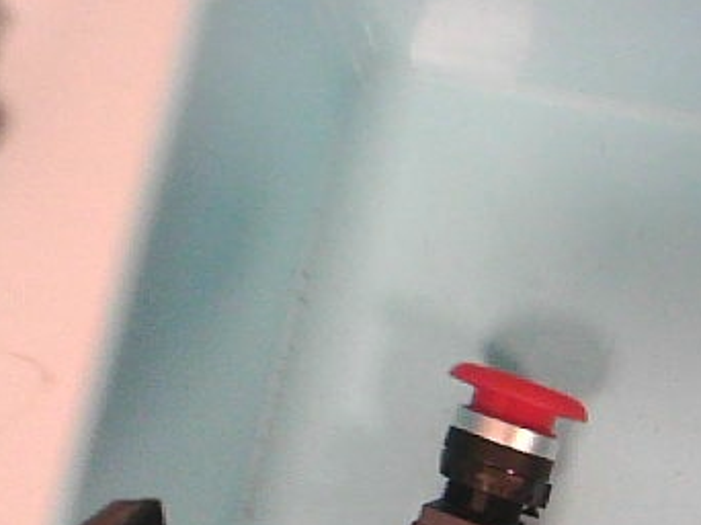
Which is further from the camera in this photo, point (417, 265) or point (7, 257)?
point (7, 257)

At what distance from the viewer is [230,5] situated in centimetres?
23.8

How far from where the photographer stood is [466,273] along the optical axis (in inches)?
12.02

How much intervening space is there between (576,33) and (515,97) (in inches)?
1.41

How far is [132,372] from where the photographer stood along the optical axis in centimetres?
22.2

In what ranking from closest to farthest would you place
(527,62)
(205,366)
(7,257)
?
(205,366) → (527,62) → (7,257)

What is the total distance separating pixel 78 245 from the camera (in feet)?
1.101

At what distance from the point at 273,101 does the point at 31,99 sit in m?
0.118

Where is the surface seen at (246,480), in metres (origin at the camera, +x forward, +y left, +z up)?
(0.297, 0.030, -0.064)

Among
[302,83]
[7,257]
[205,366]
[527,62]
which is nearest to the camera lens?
[205,366]

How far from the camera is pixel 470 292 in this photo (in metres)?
0.304

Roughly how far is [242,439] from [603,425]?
0.343 feet

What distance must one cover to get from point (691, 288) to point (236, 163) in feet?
0.452

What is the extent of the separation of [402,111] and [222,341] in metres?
0.101

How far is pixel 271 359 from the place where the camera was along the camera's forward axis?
0.303 m

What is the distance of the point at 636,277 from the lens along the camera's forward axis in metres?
0.296

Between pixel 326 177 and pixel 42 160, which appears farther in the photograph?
pixel 42 160

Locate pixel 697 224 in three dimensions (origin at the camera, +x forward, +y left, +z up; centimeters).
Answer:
(29.6, -10.4, 1.2)

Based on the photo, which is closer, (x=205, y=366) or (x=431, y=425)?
(x=205, y=366)

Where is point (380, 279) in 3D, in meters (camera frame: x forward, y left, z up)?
(0.309, -0.009, -0.005)

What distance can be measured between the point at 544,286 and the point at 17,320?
16.7cm

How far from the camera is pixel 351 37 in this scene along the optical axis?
12.25 inches

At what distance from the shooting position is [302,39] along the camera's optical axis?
10.99 inches
